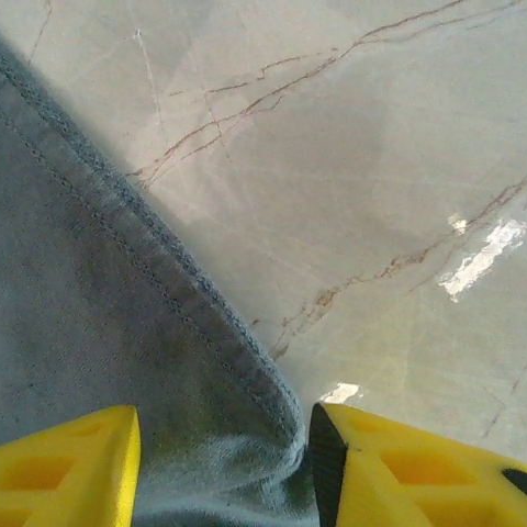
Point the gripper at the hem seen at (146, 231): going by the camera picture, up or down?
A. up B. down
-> A. up
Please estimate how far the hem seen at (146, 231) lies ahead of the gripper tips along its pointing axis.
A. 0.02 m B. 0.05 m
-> A. 0.02 m
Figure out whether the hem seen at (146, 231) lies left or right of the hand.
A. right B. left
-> B. left
